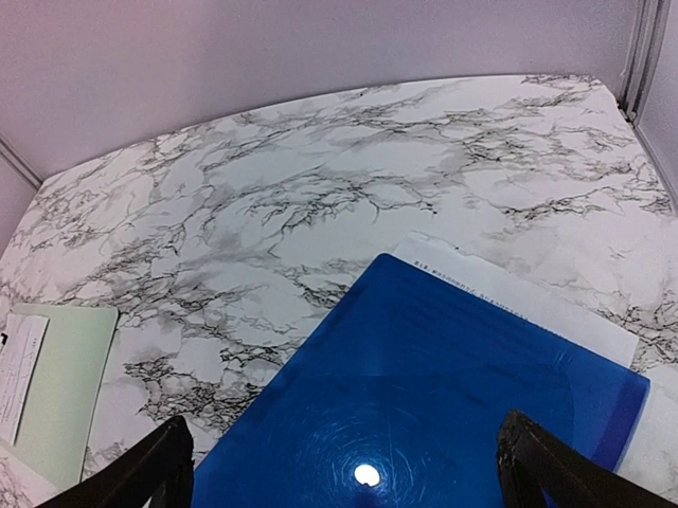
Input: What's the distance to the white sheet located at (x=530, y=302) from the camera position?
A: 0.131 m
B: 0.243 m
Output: B
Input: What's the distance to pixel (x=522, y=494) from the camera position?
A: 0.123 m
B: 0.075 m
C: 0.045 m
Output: B
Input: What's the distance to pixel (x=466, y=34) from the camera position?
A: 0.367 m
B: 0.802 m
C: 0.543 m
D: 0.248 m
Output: A
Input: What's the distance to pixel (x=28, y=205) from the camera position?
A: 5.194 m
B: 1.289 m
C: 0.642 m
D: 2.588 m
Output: C
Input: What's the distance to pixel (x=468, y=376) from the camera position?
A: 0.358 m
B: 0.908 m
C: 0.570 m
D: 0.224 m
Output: D
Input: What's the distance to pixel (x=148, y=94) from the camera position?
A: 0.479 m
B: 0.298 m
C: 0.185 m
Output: A
